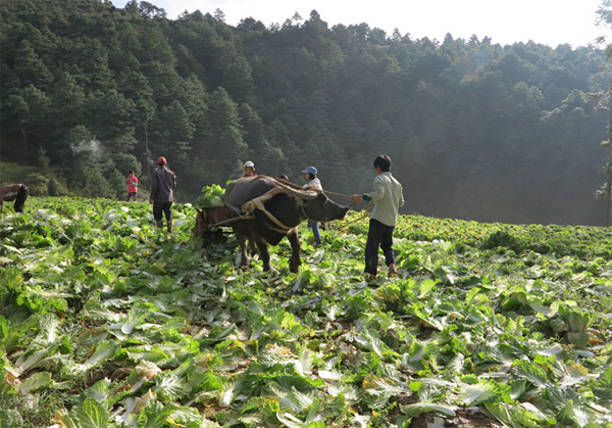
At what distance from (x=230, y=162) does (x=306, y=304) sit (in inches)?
2302

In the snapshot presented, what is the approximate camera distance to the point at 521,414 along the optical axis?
316 centimetres

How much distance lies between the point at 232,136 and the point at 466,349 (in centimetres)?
6114

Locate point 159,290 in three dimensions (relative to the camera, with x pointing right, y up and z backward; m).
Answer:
(-2.09, -1.09, -5.84)

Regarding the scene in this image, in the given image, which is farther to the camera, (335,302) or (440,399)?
(335,302)

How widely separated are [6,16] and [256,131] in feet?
136

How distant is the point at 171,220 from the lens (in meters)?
10.8

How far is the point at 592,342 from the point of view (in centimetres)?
469

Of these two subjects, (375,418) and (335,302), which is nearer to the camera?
(375,418)

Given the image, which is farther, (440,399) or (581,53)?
(581,53)

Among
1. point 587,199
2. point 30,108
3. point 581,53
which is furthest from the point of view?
point 581,53

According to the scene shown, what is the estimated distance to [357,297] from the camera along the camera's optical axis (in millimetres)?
5629

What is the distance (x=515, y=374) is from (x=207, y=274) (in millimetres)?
5050

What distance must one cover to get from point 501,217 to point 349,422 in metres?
61.2

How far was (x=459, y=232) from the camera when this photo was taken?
575 inches

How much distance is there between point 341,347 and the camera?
4633mm

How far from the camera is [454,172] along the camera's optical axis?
226ft

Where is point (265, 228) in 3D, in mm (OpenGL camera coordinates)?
(-721, -256, -7320)

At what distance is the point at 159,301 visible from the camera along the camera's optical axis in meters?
5.18

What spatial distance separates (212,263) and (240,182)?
1749 millimetres

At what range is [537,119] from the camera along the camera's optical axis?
6481cm

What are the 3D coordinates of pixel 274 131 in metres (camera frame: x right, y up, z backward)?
(-5.54, 14.72, -72.88)

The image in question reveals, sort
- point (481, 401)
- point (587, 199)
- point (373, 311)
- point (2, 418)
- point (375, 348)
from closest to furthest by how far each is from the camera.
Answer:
point (2, 418) < point (481, 401) < point (375, 348) < point (373, 311) < point (587, 199)
